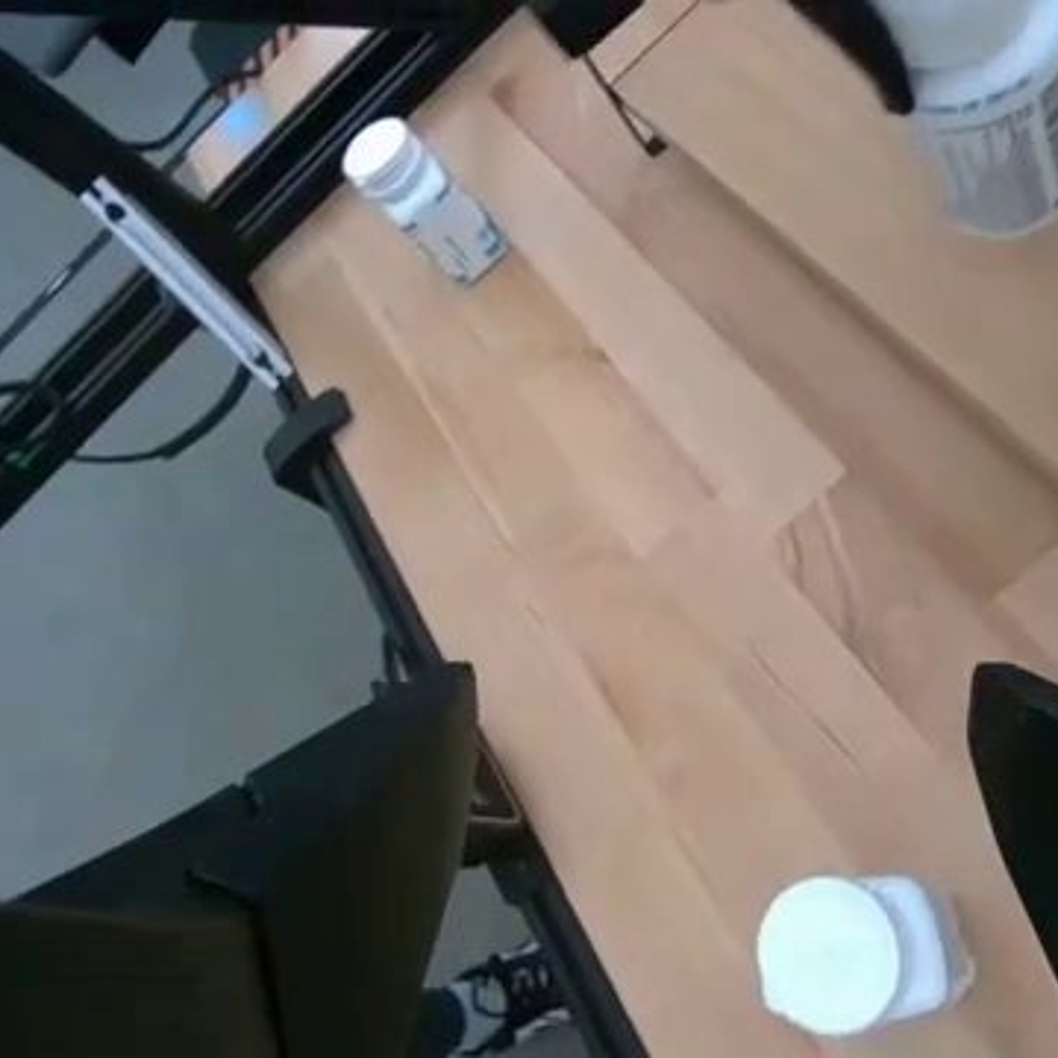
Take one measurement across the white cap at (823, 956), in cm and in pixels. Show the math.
Physical size ≈ 3.7 cm
Opposite edges: (759, 956), (900, 956)
Size in the image = 900 − 759 = 141 px
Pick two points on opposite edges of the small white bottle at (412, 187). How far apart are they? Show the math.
Physical size ≈ 9.1 cm
Opposite edges: (359, 134), (490, 265)
Size in the image = √((490 − 359)² + (265 − 134)²) = 185 px
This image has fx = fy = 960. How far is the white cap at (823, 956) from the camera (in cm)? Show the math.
Distance from the camera = focal length × physical size / size in the image = 960 × 3.7 / 141 = 25.2 cm
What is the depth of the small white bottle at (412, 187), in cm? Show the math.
Distance from the camera = focal length × physical size / size in the image = 960 × 9.1 / 185 = 47.2 cm
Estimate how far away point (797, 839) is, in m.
0.35
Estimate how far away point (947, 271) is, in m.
0.35
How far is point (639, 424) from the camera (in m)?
0.45
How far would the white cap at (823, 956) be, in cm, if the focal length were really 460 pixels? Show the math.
Distance from the camera = focal length × physical size / size in the image = 460 × 3.7 / 141 = 12.1 cm
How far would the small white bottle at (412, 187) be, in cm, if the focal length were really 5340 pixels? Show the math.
Distance from the camera = focal length × physical size / size in the image = 5340 × 9.1 / 185 = 262.7 cm
